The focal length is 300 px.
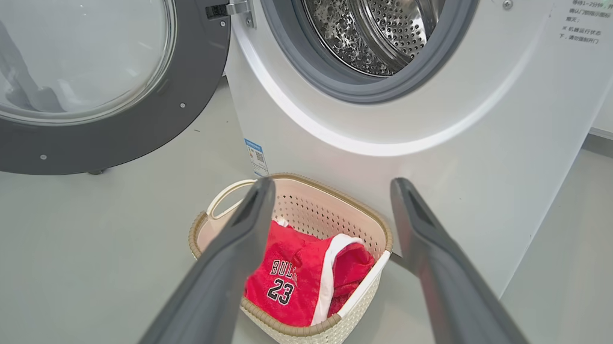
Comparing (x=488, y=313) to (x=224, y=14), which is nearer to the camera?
(x=488, y=313)

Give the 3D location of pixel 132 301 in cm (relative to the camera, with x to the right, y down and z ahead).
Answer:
(-31.1, 23.2, 51.9)

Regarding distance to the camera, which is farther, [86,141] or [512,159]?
[86,141]

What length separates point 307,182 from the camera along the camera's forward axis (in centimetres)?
51.4

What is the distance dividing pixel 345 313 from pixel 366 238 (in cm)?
15.6

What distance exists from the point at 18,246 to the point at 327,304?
0.74 metres

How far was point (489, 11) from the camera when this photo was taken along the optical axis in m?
0.27

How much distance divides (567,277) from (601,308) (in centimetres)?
6.3

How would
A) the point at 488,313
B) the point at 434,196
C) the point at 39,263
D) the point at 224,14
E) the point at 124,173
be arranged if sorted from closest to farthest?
the point at 488,313 < the point at 434,196 < the point at 224,14 < the point at 39,263 < the point at 124,173

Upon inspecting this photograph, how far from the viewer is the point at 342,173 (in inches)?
19.18

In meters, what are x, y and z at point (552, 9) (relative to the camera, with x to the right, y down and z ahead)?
(0.197, -0.131, 0.222)

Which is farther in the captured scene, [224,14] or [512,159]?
[224,14]

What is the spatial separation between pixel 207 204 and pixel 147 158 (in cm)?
35.8

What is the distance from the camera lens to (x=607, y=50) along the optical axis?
0.683ft

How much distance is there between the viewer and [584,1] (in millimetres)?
206

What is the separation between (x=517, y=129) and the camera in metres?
0.28

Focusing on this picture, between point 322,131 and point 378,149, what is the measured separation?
100 millimetres

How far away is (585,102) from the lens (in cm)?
23.1

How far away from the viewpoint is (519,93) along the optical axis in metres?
0.27

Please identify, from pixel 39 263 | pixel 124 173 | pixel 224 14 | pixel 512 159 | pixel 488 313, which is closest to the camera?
pixel 488 313

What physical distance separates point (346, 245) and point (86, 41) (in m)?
0.42

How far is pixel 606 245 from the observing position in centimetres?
47.6

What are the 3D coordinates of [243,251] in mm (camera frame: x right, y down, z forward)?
(-17, 22, 80)
